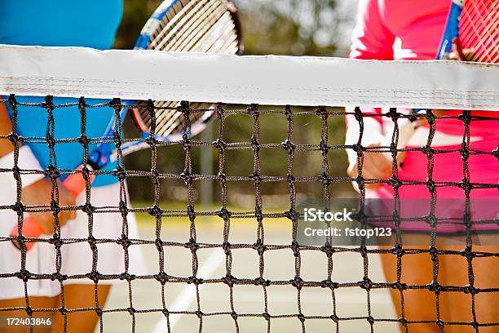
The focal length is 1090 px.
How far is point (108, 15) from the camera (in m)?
1.866
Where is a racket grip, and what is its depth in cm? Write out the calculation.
Position in the image: (33, 226)
Opposite edges: (15, 246), (90, 175)
Span in pixels = √((90 - 15)² + (246 - 175)²) = 103 px
True span ≈ 18.0 cm
Distance from the camera = focal length × true span / span in pixels = 1090 × 18.0 / 103 = 190.5 cm
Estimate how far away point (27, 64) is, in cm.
169.9
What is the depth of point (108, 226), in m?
1.958
